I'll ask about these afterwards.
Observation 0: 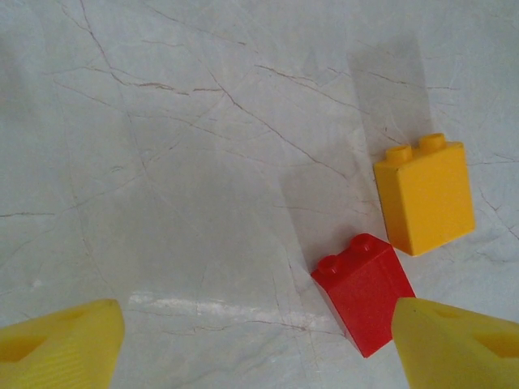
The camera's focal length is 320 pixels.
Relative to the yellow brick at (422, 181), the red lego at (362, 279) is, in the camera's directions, 23 mm left, 37 mm down and 0 mm forward.
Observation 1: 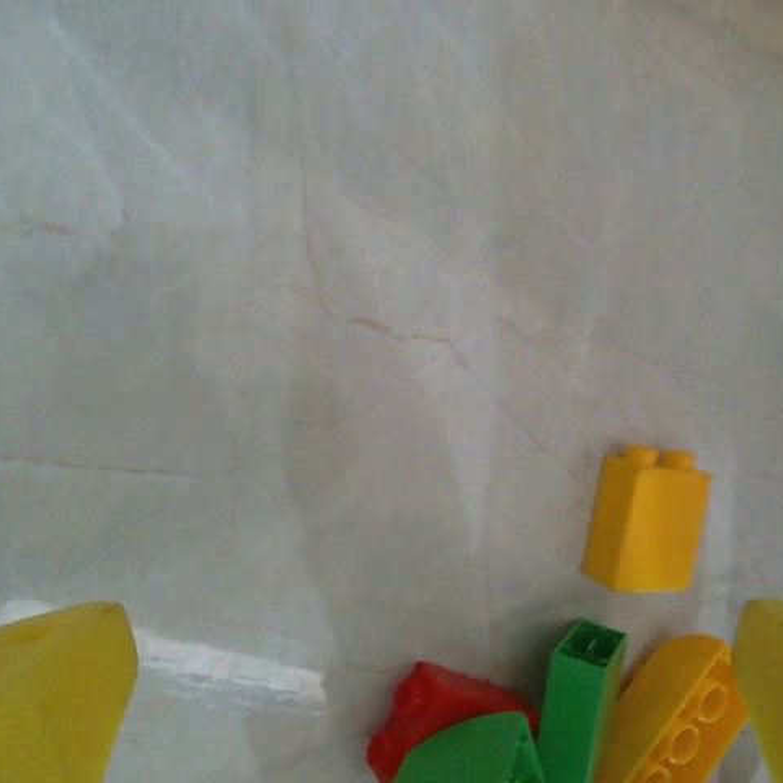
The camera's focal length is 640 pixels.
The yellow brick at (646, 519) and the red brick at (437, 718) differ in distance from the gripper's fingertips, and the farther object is the yellow brick.
